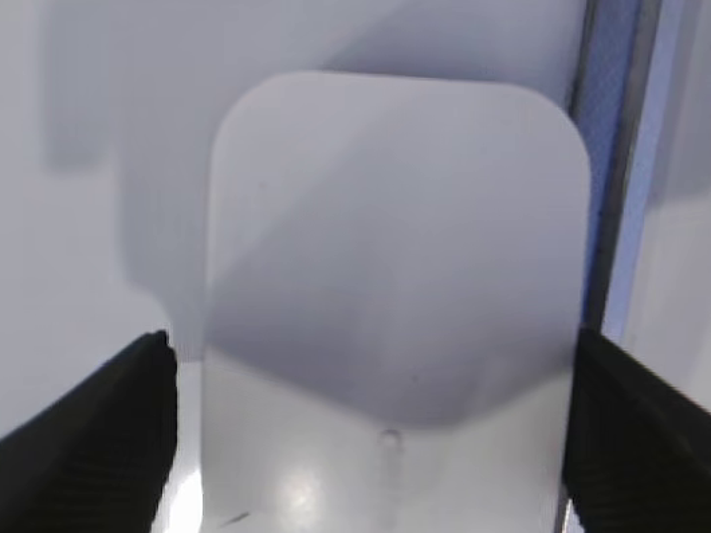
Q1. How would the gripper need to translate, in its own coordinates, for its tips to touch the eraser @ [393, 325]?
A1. 0.5cm right, 1.3cm up and 0.6cm back from the fingertips.

